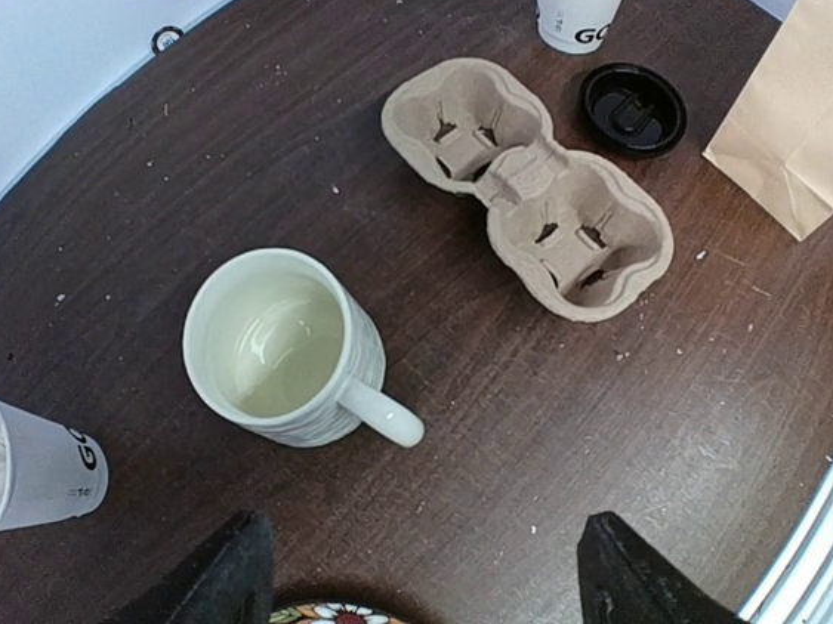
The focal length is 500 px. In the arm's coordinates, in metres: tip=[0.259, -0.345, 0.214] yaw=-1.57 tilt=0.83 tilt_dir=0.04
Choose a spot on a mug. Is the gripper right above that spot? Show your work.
Mug: pixel (284, 357)
Going straight down, the gripper lands at: (443, 506)
Offset right in the picture ≈ -0.100 m
Offset up in the picture ≈ 0.090 m
Picture right, in the arm's axes = (cos(yaw), sin(yaw)) = (cos(-1.57), sin(-1.57)) = (0.001, -1.000)
Picture up, in the arm's axes = (-sin(yaw), cos(yaw)) = (1.000, 0.001)
Move = offset right × picture right + offset up × picture up = -0.100 × (0.001, -1.000) + 0.090 × (1.000, 0.001) = (0.090, 0.100) m
New position = tip + move = (0.259, -0.345) + (0.090, 0.100) = (0.349, -0.245) m
Length of the move = √(0.090² + 0.100²) = 0.135 m
Lined up (within 0.02 m)? 0.135 ≥ 0.02, so no
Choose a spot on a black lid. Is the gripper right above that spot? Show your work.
Black lid: pixel (631, 105)
Going straight down, the gripper lands at: (443, 506)
Offset right in the picture ≈ 0.159 m
Offset up in the picture ≈ 0.293 m
Picture right, in the arm's axes = (cos(yaw), sin(yaw)) = (cos(-1.57), sin(-1.57)) = (0.001, -1.000)
Picture up, in the arm's axes = (-sin(yaw), cos(yaw)) = (1.000, 0.001)
Move = offset right × picture right + offset up × picture up = 0.159 × (0.001, -1.000) + 0.293 × (1.000, 0.001) = (0.293, -0.159) m
New position = tip + move = (0.259, -0.345) + (0.293, -0.159) = (0.552, -0.504) m
Length of the move = √(0.293² + (-0.159)²) = 0.333 m
Lined up (within 0.02 m)? 0.333 ≥ 0.02, so no
